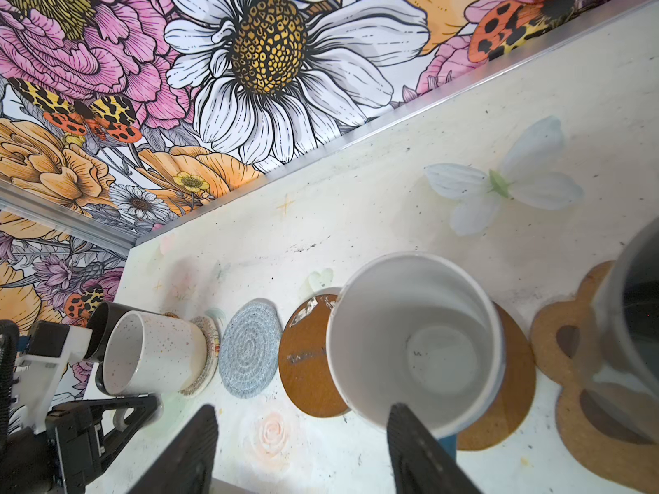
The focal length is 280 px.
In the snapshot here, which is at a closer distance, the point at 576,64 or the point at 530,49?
the point at 576,64

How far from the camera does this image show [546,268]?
0.219 metres

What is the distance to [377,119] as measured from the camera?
37.6 centimetres

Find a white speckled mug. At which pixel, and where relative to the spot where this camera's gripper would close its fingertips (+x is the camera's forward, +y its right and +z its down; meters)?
(153, 350), offset (0.201, -0.191, 0.056)

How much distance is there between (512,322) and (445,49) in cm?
27.4

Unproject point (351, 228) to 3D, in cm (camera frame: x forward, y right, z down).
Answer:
(32.4, 2.3, -1.9)

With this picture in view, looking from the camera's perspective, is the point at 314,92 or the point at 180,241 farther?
the point at 180,241

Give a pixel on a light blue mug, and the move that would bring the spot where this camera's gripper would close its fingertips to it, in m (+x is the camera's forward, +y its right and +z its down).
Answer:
(415, 342), offset (0.132, 0.077, 0.016)

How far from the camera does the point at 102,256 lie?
2.175 ft

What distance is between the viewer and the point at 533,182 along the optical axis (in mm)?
247

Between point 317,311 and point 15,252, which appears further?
point 15,252

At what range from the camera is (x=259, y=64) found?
326 millimetres

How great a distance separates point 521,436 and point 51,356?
0.389m

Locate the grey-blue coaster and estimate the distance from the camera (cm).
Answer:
[252,348], 32.4 cm

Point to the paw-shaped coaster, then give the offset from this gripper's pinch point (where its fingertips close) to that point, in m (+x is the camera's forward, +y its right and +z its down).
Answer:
(582, 371), offset (0.088, 0.161, 0.015)

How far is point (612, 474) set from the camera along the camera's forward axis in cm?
16.4

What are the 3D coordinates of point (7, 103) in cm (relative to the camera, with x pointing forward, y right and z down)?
(36.1, -46.3, -19.5)

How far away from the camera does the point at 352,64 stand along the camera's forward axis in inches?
13.07

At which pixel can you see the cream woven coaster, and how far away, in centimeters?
(211, 361), 35.3 centimeters

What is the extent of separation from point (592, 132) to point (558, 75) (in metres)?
0.066

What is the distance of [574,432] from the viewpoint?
0.576ft

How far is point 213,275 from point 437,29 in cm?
40.8
